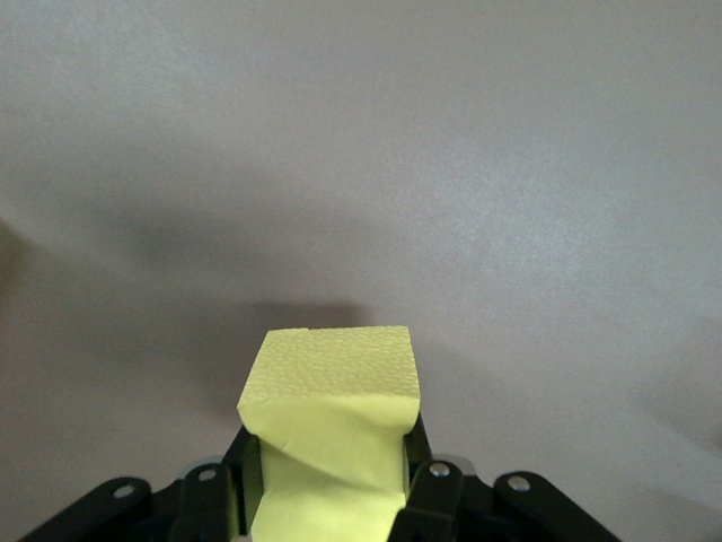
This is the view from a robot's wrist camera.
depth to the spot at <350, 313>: 0.23 m.
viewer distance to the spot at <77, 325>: 0.23 m.
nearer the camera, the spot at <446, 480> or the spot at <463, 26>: The spot at <446, 480>.
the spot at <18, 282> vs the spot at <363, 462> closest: The spot at <363, 462>.
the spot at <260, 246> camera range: 0.23 m.
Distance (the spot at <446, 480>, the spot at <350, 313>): 0.13 m.
